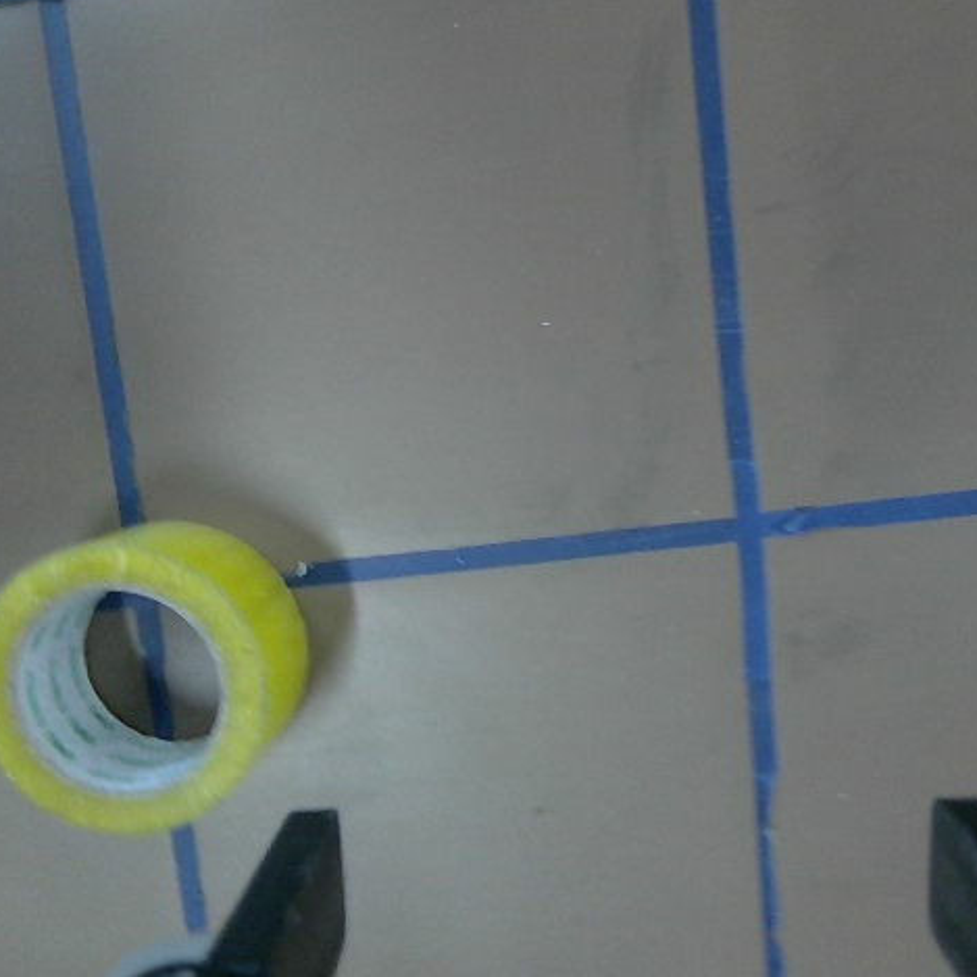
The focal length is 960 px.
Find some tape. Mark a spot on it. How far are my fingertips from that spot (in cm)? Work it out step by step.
Where the fingertips would meet: pixel (631, 832), depth ≈ 16.0 cm
Tape: pixel (80, 763), depth ≈ 36.5 cm
Ahead = object depth - fingertip depth = 36.5 - 16.0 = 20.5 cm
Right of the fingertips ≈ -19.6 cm
Down from the fingertips ≈ 5.1 cm
Total distance = sqrt(ahead^2 + right^2 + down^2) = sqrt(20.5^2 + (-19.6)^2 + 5.1^2) = 28.8 cm
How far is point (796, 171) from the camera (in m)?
0.358
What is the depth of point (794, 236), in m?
0.362
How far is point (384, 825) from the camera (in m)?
0.403
